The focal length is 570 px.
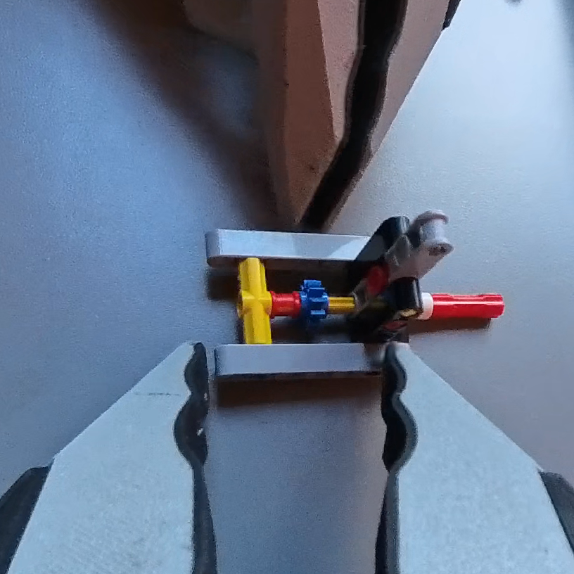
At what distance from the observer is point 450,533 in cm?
7.5

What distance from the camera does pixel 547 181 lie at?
204mm

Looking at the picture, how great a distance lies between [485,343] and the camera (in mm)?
171

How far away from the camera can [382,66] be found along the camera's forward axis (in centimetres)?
16.3

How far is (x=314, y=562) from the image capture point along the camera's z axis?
133mm

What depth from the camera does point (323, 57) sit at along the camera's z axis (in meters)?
0.15

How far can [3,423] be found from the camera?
0.14m

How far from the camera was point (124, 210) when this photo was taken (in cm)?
17.0
